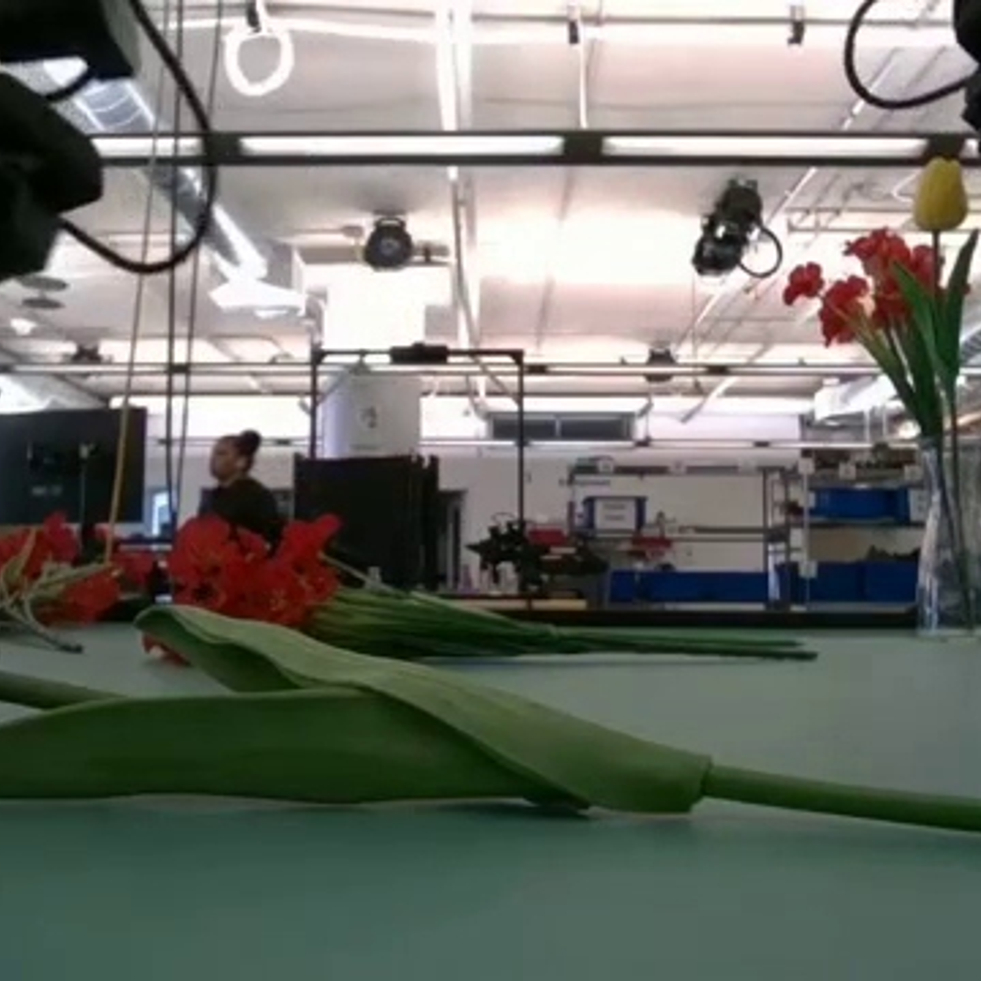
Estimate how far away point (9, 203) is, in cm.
37.5
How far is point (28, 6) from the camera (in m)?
0.38
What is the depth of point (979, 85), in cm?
48.1
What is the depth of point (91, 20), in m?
0.39
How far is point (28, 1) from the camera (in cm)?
38.3
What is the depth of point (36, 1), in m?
0.38
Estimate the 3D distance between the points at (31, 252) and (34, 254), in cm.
0.2
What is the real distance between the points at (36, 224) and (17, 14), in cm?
9.1
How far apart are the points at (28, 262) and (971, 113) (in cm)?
51.0
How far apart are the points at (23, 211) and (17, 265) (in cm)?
3.0
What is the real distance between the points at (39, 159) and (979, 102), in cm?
47.3
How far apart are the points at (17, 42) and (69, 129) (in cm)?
7.6
